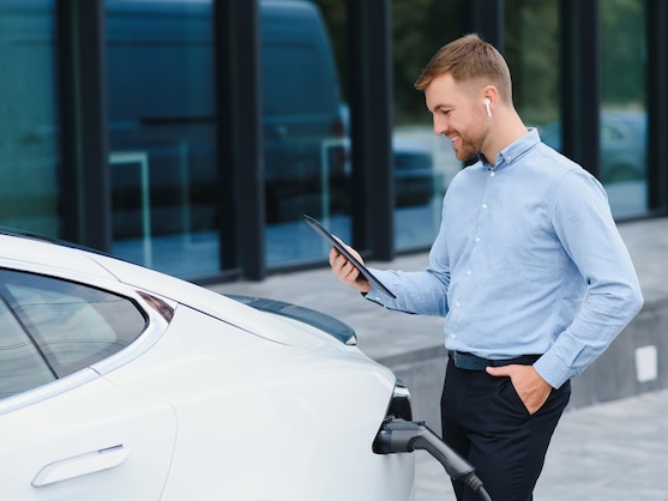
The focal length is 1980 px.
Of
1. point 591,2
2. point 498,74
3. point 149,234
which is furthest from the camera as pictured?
point 591,2

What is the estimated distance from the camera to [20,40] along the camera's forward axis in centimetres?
1250

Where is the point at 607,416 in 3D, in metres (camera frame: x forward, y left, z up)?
(11.13, -1.53, -0.93)

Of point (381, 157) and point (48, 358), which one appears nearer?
point (48, 358)

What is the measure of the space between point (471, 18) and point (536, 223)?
12.0 m

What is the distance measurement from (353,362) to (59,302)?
0.94 m

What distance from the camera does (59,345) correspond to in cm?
425

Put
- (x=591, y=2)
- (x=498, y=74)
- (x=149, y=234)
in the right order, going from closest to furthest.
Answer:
(x=498, y=74) → (x=149, y=234) → (x=591, y=2)

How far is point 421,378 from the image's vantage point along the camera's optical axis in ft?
33.0

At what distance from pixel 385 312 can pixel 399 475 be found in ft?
23.7

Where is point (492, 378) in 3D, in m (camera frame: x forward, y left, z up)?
(5.08, -0.40, -0.33)

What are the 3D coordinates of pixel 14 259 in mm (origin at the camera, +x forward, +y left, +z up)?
(4287, 688, -19)

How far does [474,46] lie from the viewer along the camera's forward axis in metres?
5.00

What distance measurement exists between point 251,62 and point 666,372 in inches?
154

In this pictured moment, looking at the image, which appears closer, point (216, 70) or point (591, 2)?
point (216, 70)

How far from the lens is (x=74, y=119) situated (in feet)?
42.0

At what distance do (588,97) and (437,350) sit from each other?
28.6ft

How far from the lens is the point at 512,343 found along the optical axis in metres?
5.04

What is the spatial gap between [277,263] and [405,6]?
8.42 feet

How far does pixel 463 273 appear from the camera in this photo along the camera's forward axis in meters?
5.16

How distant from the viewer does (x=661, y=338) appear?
1197 centimetres

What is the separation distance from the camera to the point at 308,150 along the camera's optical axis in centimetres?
1529

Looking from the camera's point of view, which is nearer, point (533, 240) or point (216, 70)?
point (533, 240)
